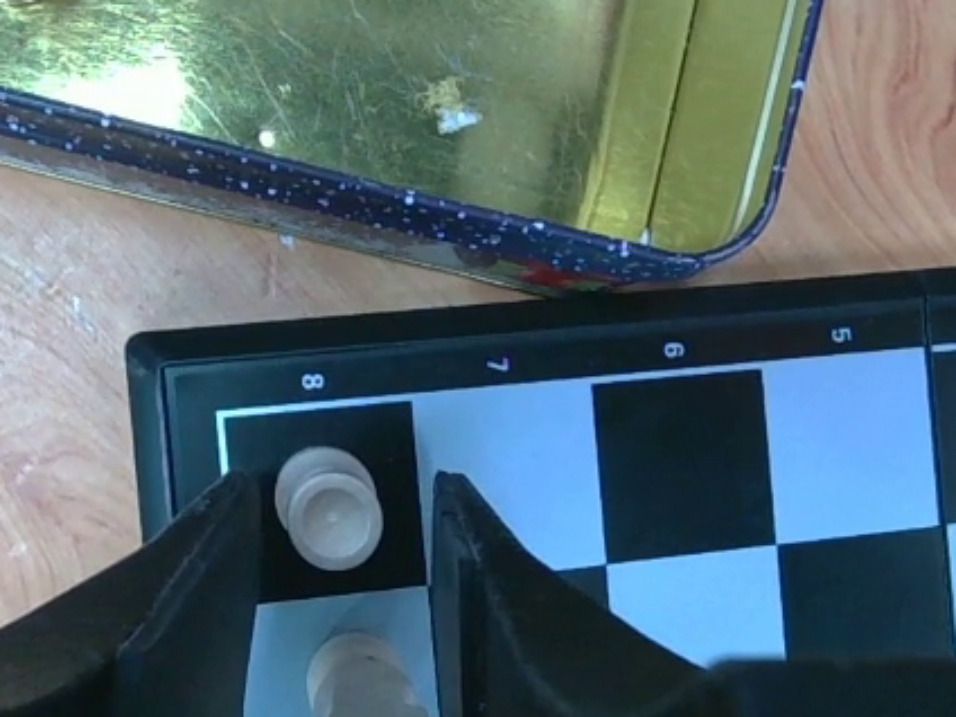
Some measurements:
Question: How far is the small cream pawn @ [323, 494] from where the picture was taken? Tell me briefly.
Answer: Estimated at 6.1 in.

Question: Jaw opening for the small cream pawn @ [323, 494]? Answer in a sentence.
Answer: I'd estimate 0.6 in.

